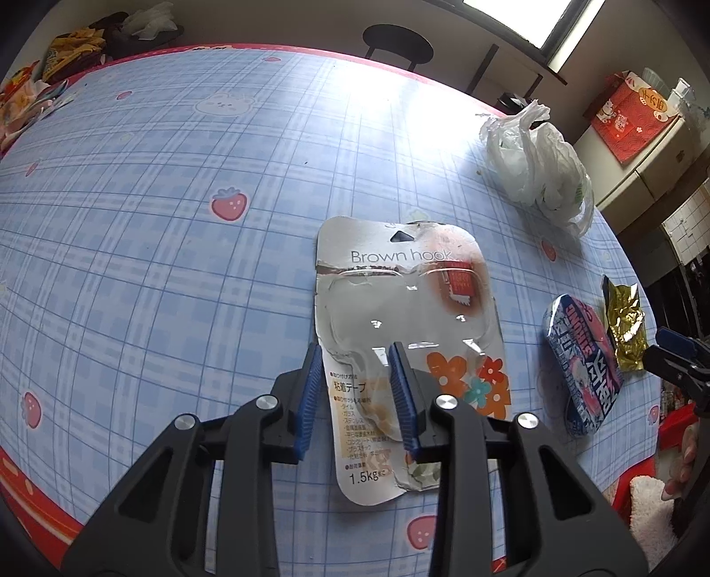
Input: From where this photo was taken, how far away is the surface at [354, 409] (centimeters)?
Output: 12.2 centimeters
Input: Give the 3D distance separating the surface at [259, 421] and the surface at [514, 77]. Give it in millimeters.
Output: 1664 millimeters
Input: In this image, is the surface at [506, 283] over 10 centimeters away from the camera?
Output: yes
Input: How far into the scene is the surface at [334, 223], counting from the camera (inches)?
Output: 6.8 inches
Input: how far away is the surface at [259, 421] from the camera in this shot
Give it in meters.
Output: 0.065 meters
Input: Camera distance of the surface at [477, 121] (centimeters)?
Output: 34.5 centimeters
